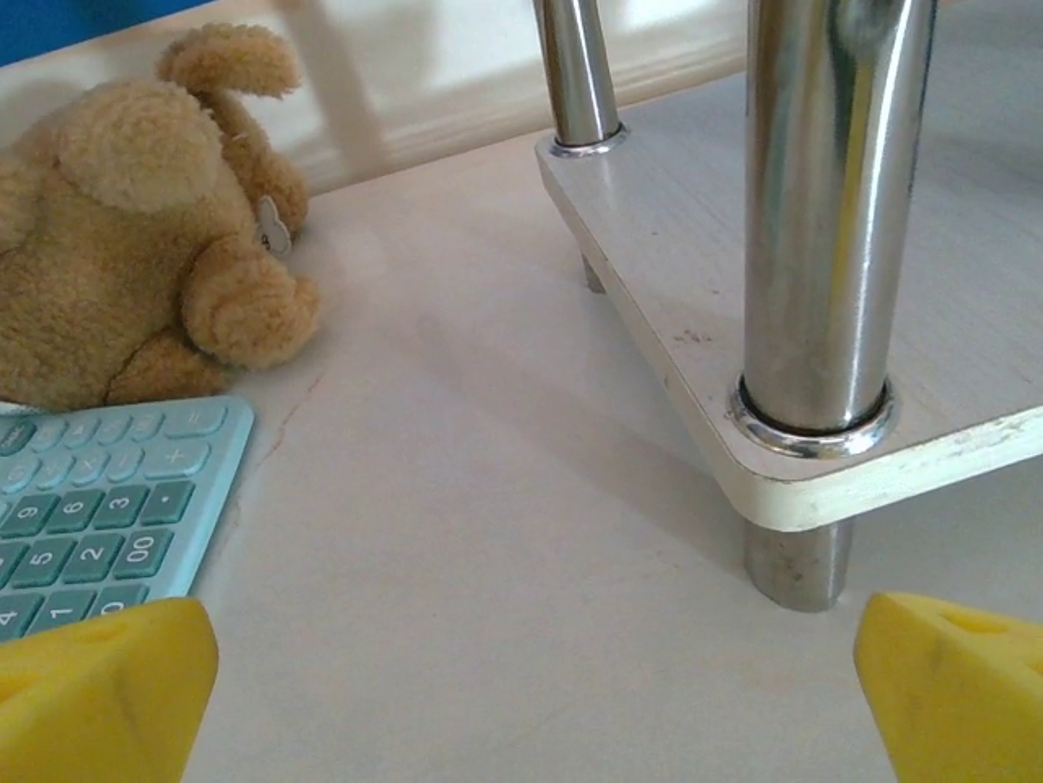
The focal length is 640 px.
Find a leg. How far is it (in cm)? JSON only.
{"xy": [799, 570], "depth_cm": 15.2}
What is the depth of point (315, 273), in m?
0.365
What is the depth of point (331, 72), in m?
0.419
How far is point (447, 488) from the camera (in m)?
0.220
